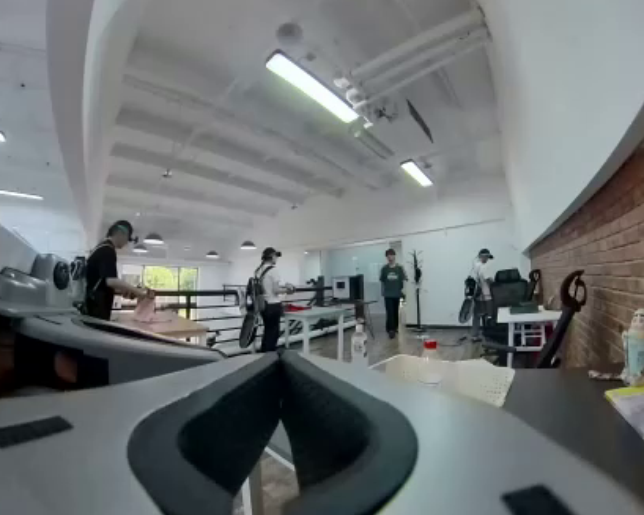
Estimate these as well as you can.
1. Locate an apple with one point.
no apple in view
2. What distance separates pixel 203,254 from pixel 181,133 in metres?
~3.26 m
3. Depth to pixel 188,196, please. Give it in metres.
~5.22 m
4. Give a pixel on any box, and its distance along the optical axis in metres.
465,377, 0.61 m
